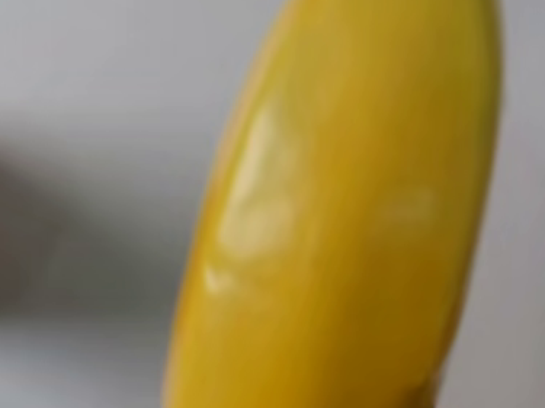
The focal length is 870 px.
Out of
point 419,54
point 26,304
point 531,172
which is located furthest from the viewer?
point 26,304

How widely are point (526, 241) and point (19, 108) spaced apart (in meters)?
0.12

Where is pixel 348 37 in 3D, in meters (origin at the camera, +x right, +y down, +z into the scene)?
(0.008, -0.017, 0.089)

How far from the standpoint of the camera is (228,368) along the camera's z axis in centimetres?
9.5

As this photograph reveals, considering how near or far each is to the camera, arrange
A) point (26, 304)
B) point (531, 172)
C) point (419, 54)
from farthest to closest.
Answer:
point (26, 304)
point (531, 172)
point (419, 54)

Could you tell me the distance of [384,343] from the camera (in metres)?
0.09

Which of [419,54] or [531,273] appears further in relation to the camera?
[531,273]

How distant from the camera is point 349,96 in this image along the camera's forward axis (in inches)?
3.49

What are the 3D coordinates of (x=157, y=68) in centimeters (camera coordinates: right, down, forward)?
(-2.6, -3.0, 19.7)

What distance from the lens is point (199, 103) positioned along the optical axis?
0.649 feet

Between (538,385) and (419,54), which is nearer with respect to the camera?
(419,54)

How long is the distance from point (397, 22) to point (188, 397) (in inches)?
1.86

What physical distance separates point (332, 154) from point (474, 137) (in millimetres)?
15

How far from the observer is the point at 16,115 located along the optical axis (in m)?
0.21

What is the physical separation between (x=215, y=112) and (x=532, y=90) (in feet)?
0.22

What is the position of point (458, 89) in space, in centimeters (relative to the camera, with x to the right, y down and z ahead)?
(1.9, -1.2, 9.0)

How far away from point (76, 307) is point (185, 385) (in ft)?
0.42

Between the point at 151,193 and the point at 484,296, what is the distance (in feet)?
0.27

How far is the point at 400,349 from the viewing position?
0.09 metres

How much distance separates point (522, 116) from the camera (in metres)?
0.19

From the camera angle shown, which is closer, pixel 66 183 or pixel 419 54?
pixel 419 54

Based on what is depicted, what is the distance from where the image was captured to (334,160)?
89mm

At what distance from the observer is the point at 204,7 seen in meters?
0.19
